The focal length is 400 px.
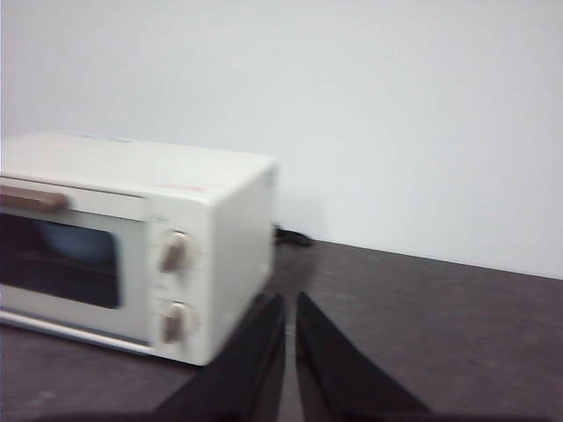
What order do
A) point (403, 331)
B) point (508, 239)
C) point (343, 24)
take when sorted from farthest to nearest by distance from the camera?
point (508, 239), point (343, 24), point (403, 331)

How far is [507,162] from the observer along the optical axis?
2.161ft

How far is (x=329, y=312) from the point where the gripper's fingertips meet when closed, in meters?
0.447

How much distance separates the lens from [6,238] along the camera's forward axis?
0.427m

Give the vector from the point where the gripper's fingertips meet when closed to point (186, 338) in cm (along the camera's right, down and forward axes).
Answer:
(-10.1, 9.8, 27.1)

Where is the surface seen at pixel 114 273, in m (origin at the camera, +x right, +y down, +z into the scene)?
(-0.174, 0.064, 0.399)

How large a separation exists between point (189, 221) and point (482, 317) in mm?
448

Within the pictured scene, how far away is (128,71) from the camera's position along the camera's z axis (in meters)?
0.737

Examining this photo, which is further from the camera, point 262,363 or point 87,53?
point 87,53

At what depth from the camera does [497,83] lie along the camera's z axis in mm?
629

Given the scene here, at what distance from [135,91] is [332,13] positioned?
1.258 ft

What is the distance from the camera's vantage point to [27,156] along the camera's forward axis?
447 millimetres

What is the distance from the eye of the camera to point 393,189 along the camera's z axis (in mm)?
715

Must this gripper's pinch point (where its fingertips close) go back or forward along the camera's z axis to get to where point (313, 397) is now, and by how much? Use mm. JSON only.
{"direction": "back", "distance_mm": 35}

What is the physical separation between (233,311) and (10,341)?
259 mm

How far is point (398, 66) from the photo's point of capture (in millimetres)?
650

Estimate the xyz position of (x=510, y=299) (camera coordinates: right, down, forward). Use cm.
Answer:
(34.7, 14.0, 62.4)

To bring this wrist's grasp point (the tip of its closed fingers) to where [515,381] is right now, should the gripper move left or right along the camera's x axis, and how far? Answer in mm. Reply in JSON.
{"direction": "right", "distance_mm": 255}

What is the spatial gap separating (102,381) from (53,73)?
0.626 m

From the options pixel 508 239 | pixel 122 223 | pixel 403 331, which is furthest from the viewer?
pixel 508 239

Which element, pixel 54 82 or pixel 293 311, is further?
pixel 54 82

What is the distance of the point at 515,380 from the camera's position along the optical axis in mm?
452

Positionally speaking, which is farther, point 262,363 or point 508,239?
point 508,239

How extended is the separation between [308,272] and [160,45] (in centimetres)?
47.9

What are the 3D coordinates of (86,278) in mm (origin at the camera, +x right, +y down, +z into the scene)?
(-208, 71, 411)

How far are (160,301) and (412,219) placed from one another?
1.614 ft

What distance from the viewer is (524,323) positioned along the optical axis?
1.842 feet
